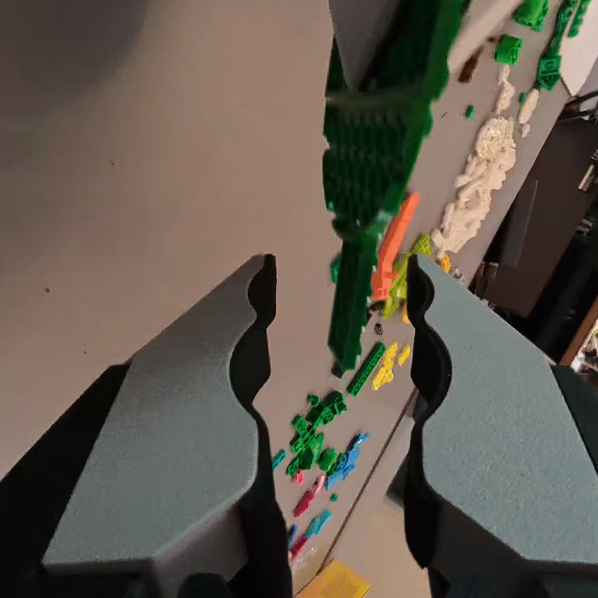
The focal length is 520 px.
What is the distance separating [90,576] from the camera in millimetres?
64

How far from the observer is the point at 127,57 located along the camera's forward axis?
0.140m

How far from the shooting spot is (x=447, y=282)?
0.116 metres

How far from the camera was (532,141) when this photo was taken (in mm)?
503

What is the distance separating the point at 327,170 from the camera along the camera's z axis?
138 mm

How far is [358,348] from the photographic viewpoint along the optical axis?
0.439 feet

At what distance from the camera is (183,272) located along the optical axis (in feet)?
0.643

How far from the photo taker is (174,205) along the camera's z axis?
6.96 inches
